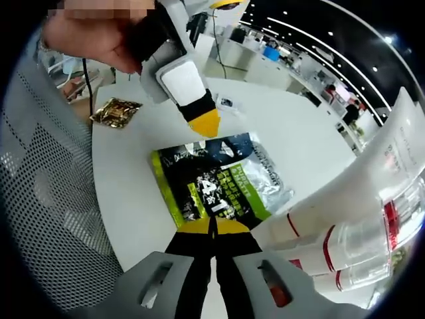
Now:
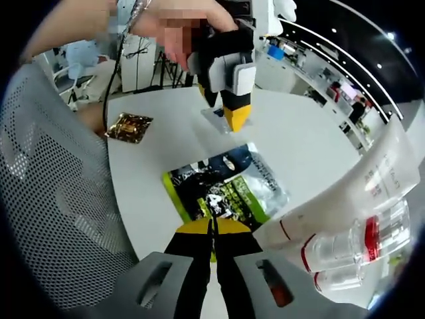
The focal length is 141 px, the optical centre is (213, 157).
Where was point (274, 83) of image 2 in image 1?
[268, 84]
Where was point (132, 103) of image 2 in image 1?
[122, 89]
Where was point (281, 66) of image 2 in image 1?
[275, 67]
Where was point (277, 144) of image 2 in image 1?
[275, 136]
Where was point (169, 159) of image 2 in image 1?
[157, 144]
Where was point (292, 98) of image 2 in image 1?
[287, 94]
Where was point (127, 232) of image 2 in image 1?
[105, 227]
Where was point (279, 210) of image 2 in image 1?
[281, 206]
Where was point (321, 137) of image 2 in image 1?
[318, 134]
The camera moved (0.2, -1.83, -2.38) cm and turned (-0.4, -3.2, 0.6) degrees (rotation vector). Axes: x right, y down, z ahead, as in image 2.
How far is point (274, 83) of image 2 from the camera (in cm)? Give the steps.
Same point in image 1: (268, 84)
Lens distortion: too large to triangulate
Depth by eye: about 218.8 cm
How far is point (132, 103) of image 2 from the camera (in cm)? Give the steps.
Same point in image 1: (122, 89)
Lens distortion: too large to triangulate
Depth by eye: about 23.0 cm
